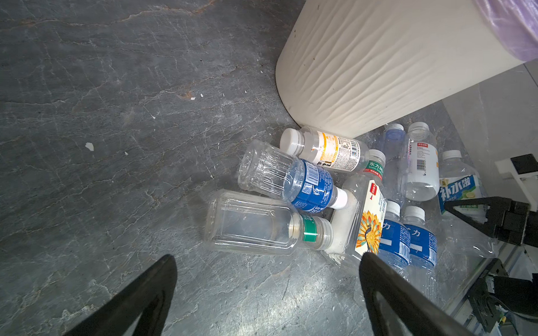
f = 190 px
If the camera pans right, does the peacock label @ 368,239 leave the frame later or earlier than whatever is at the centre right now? Later.
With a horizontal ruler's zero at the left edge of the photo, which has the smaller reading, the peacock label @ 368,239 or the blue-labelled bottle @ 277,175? The blue-labelled bottle.
